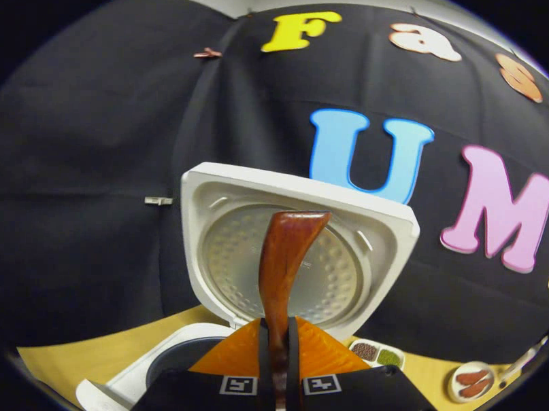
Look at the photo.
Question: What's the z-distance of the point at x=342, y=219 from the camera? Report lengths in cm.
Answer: ~16.7 centimetres

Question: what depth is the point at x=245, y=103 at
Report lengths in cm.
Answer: ~55.9 centimetres

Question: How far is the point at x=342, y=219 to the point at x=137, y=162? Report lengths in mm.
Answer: ~715 millimetres

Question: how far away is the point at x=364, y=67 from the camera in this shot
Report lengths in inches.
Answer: ~18.2 inches

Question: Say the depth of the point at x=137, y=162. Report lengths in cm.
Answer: ~62.2 centimetres

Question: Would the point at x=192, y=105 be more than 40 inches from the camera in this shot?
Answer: no

